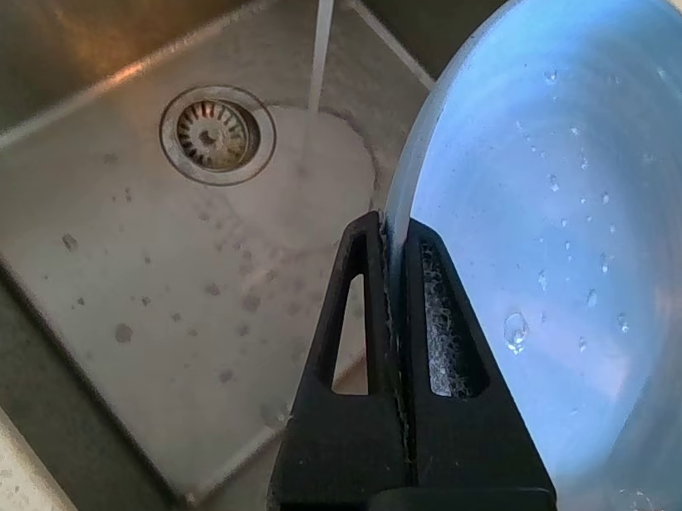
Input: Depth-wise, the light blue round plate at (588, 224) or the surface at (485, 2): which comes first?
Output: light blue round plate at (588, 224)
Input: Compute the norm of the vector from the surface at (571, 333) to the light blue round plate at (588, 224). [metres]
Output: 0.041
Input: Which one's further back, the surface at (51, 267) or the surface at (442, 105)?
Output: surface at (51, 267)
